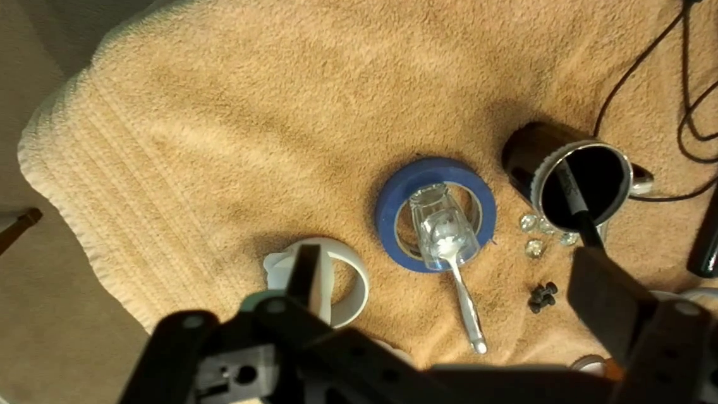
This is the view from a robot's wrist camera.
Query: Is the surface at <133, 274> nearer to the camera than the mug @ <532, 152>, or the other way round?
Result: The mug @ <532, 152>, by the look of it.
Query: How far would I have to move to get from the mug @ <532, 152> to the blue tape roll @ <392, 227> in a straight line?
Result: Roughly 131 millimeters.
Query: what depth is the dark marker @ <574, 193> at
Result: About 369 millimeters.
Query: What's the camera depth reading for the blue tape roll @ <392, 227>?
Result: 410 millimeters.
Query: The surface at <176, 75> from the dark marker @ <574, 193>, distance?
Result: I'd say 325 millimeters.
